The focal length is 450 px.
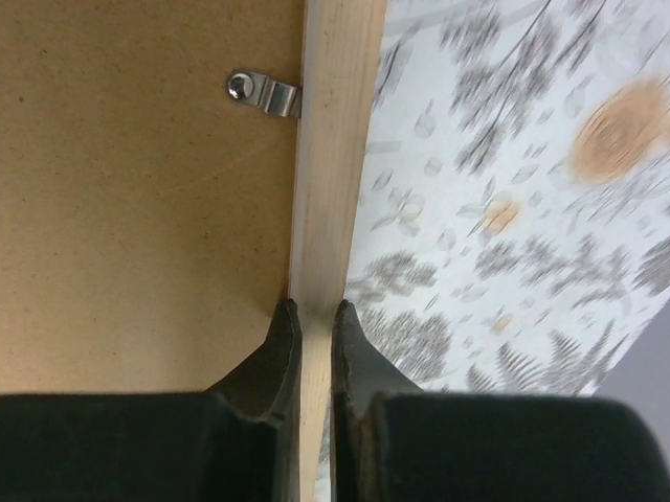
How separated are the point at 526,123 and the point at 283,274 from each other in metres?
0.094

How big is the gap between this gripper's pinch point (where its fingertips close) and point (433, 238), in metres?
0.053

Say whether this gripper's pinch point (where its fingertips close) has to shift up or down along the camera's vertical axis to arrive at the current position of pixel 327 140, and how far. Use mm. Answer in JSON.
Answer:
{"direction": "up", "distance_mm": 50}

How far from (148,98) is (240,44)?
0.98 inches

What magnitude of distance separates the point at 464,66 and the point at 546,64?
0.030 metres

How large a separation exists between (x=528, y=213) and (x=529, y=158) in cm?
2.6

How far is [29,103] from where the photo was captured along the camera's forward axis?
3.80 inches

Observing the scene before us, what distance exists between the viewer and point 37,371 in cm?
13.6

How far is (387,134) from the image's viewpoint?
0.447 feet

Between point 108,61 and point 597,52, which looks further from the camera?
point 597,52

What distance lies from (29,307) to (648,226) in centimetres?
24.9

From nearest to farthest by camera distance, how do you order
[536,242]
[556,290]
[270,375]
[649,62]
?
[270,375] < [649,62] < [536,242] < [556,290]

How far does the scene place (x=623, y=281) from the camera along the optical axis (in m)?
0.235

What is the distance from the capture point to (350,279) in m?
0.167

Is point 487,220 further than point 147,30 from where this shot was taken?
Yes

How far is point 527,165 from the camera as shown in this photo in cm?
16.3

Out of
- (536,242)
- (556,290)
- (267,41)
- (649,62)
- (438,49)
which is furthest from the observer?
(556,290)

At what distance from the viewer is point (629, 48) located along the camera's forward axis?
0.149m

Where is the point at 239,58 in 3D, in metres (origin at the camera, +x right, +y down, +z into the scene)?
(-0.023, -0.045, 0.105)

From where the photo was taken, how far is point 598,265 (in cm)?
21.7

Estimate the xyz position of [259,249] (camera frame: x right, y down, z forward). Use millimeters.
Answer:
(-23, 0, 136)

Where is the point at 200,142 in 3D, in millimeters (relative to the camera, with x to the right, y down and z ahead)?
(-34, -27, 113)

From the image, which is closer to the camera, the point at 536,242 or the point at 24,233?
the point at 24,233

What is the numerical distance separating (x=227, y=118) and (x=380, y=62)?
0.144 feet

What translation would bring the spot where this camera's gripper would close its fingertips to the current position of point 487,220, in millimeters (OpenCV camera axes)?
(63, -32, 24)

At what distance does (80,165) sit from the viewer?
10.7cm

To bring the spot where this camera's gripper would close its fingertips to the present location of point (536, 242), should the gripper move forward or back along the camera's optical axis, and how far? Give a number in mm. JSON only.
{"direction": "forward", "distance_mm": 42}
